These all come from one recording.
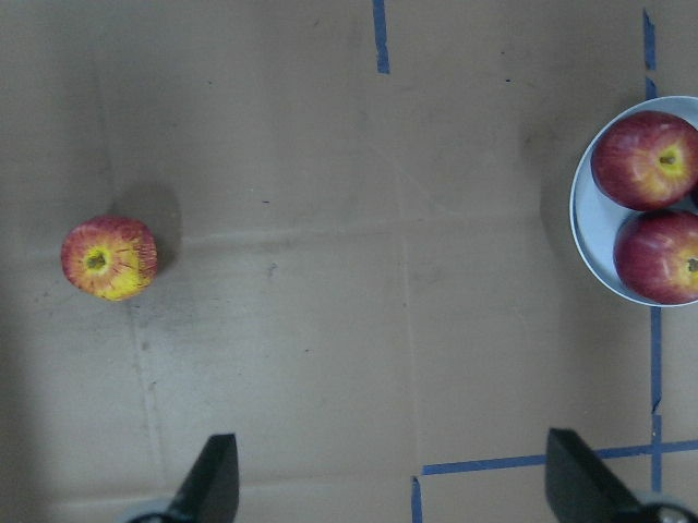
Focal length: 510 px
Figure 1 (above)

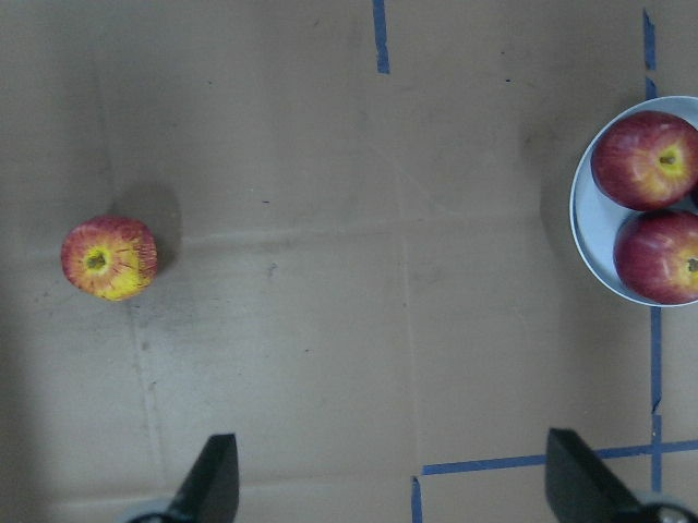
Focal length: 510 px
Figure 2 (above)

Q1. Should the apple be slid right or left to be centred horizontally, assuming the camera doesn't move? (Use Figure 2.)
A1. Right

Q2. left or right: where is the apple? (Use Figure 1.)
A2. Left

